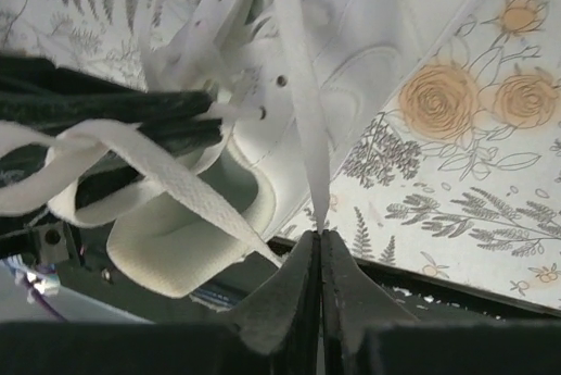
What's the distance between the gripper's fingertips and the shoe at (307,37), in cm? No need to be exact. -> 7 cm
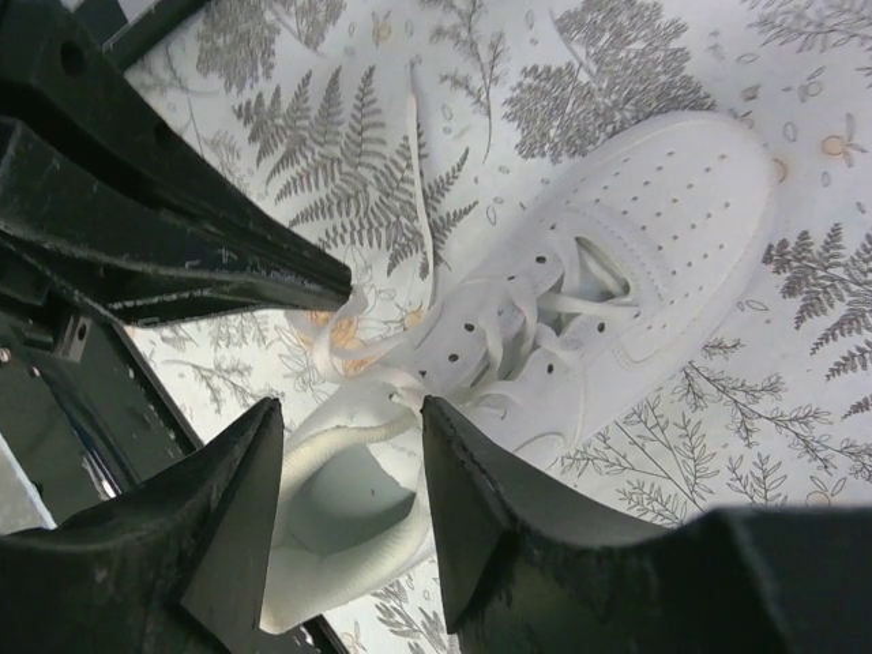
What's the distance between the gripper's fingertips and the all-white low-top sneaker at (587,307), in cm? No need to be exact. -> 12 cm
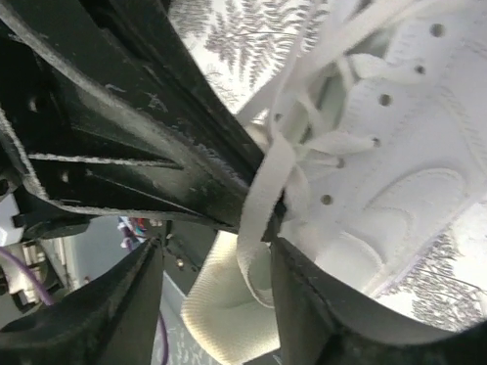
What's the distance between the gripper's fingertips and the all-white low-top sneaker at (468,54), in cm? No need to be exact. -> 10 cm
